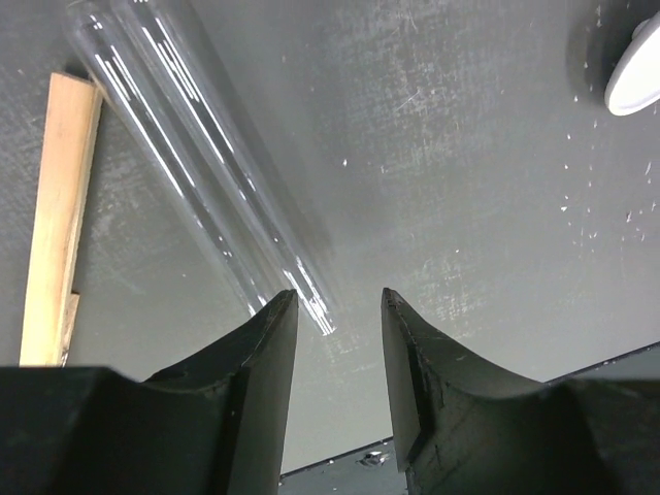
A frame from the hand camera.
Operator: Range to the short wooden stick at (x=57, y=217)?
A. 25.2 cm B. 13.5 cm
Robot: B. 13.5 cm
Operator: Work out how far point (x=72, y=325) is from the camera's viewpoint.
A. 3.8 cm B. 8.1 cm C. 17.1 cm D. 36.0 cm
Robot: C. 17.1 cm
Operator: Depth reading at point (x=402, y=269)?
A. 19.2 cm B. 12.3 cm
Robot: A. 19.2 cm
Operator: Need depth of point (x=376, y=107) from the camera.
A. 66.4 cm B. 7.1 cm C. 31.5 cm D. 15.0 cm
Robot: D. 15.0 cm
Operator: Work out how far point (x=85, y=282) is from the camera's viewpoint.
A. 16.4 cm B. 7.9 cm
Robot: A. 16.4 cm
Operator: distance from point (x=328, y=48) to the short wooden stick at (x=57, y=217)?
A. 10.8 cm B. 19.2 cm
Robot: A. 10.8 cm
Operator: So which is further, point (x=608, y=46) or point (x=532, y=319)?
A. point (x=608, y=46) B. point (x=532, y=319)
Robot: B. point (x=532, y=319)
